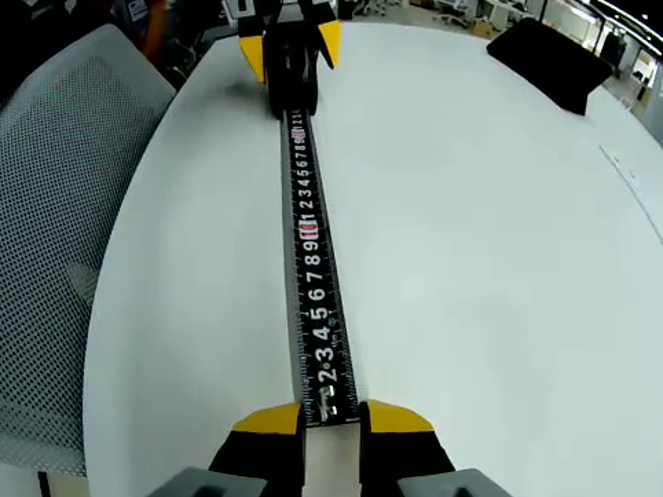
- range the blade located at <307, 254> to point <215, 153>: 0.14 metres
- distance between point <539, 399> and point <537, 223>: 0.13 metres
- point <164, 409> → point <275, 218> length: 0.14 metres
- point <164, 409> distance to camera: 0.12 metres
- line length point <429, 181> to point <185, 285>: 0.18 metres
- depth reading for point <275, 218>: 0.19 metres
